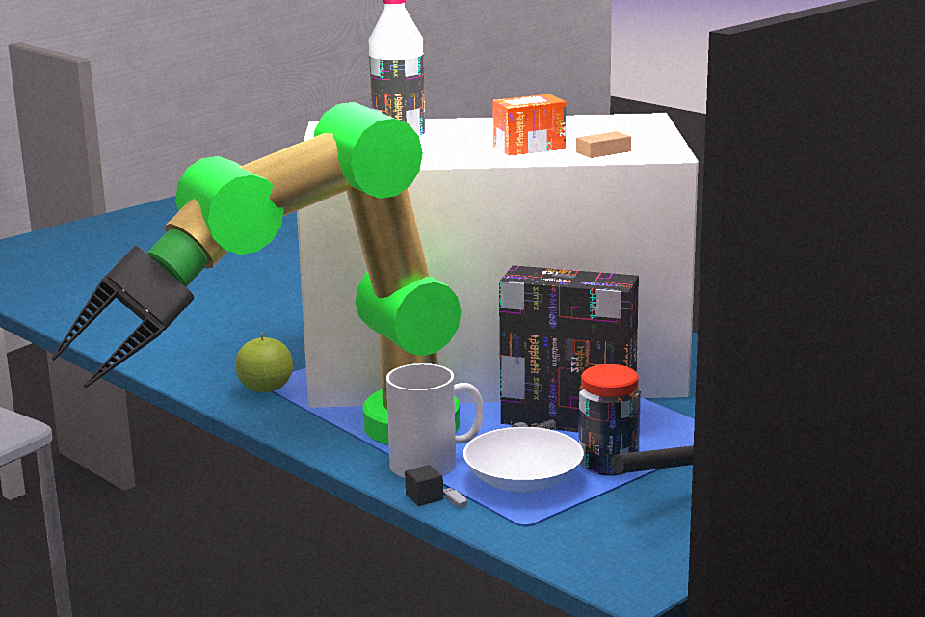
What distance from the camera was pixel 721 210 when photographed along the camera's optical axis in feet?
4.095

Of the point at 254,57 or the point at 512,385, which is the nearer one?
the point at 512,385

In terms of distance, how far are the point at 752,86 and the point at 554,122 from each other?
69.1 cm

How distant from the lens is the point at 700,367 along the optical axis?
4.297 ft

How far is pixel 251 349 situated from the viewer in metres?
1.979

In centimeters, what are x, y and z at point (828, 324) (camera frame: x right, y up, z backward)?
(34.3, -1.5, -141.4)

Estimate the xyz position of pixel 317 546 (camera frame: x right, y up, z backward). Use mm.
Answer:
(-325, -532, -3375)

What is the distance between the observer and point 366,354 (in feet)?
6.353

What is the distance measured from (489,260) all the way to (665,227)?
8.80 inches

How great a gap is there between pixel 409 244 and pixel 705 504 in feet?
1.866

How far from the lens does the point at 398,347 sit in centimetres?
182.3

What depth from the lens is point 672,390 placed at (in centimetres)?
196.5

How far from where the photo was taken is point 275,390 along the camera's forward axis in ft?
6.606

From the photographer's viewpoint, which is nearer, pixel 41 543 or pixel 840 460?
pixel 840 460

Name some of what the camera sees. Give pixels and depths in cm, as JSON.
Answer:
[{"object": "block", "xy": [424, 485], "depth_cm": 170.0}, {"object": "USB stick", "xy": [455, 497], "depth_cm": 170.3}]

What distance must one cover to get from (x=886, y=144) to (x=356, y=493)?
724 mm

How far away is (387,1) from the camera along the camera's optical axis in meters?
1.899

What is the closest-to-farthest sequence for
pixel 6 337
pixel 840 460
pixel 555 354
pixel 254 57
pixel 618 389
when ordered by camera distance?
pixel 840 460, pixel 618 389, pixel 555 354, pixel 6 337, pixel 254 57
